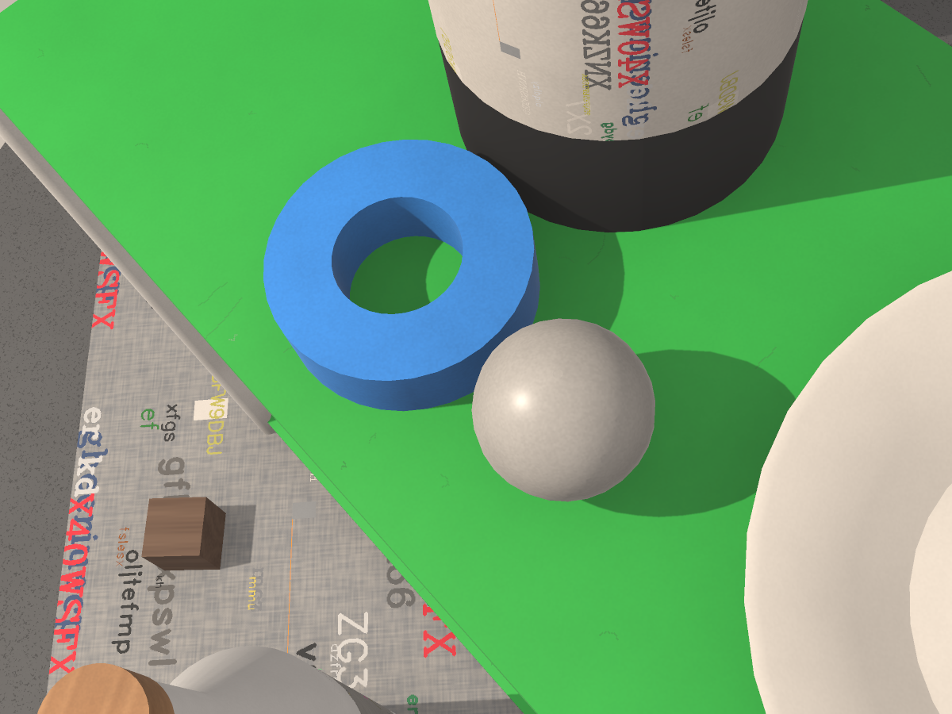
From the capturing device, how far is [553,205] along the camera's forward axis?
27.3 cm

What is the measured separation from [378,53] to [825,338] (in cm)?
14.7

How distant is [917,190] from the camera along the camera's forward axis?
27.2 cm

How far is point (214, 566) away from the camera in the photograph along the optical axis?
1.947 ft

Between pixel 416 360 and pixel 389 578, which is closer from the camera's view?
pixel 416 360

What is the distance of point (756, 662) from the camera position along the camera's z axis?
0.693 ft

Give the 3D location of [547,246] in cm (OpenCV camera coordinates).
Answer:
(1.8, -2.8, 27.9)

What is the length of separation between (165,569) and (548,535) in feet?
1.330

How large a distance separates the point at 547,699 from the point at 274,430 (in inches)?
15.75

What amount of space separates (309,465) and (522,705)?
172 mm

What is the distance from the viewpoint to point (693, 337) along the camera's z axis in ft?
0.864

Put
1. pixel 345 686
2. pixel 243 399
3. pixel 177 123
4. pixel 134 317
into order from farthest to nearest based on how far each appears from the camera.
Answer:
pixel 134 317 > pixel 243 399 > pixel 345 686 > pixel 177 123

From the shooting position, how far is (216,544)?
59.5cm

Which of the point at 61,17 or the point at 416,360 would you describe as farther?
the point at 61,17

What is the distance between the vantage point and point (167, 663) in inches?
22.90

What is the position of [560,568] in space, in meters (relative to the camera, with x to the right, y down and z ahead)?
(0.019, 0.047, 0.245)

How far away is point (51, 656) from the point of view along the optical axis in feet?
1.940

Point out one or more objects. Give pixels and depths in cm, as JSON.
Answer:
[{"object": "cube", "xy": [184, 534], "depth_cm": 57.6}, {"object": "ball", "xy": [563, 409], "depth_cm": 21.9}]
